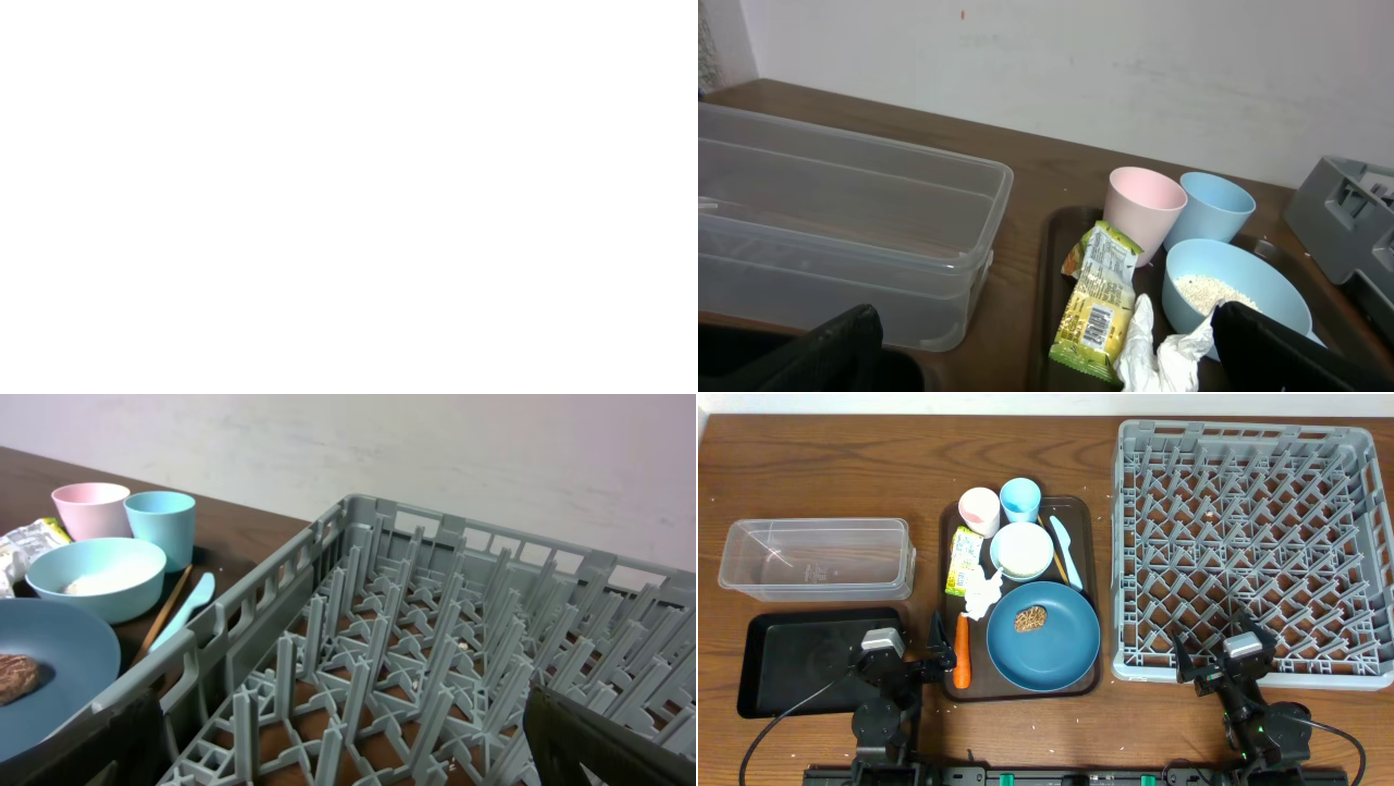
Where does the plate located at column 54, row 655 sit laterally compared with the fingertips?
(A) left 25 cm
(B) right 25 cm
(A)
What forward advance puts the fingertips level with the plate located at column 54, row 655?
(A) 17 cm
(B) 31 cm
(A)
